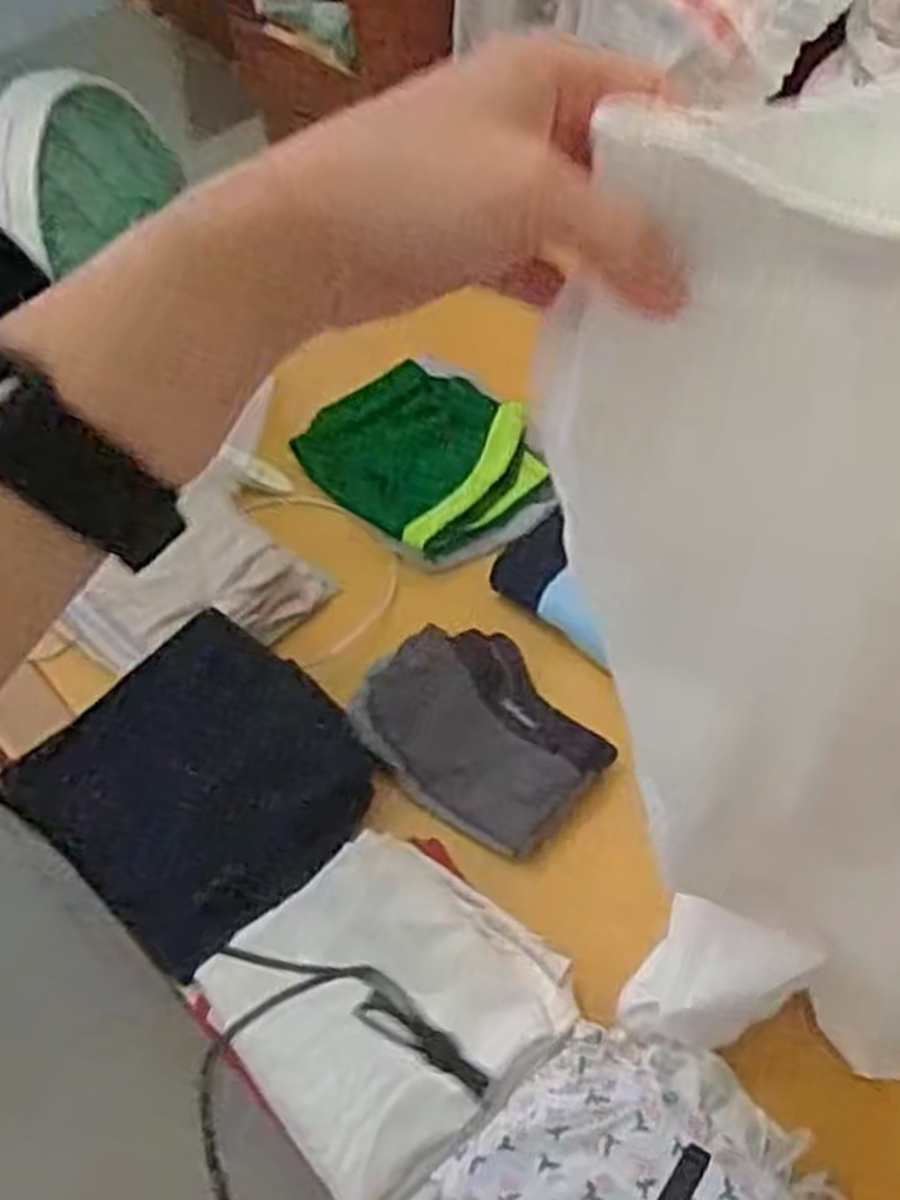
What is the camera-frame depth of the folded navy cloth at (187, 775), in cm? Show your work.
Edges: (92, 891), (318, 684)
True size across the view ≈ 28.4 cm
Apparent size = √((318 − 92)² + (891 − 684)²) = 306 px
Focal length ≈ 1110 px
Distance from the camera = focal length × true size / apparent size = 1110 × 28.4 / 306 = 103.0 cm
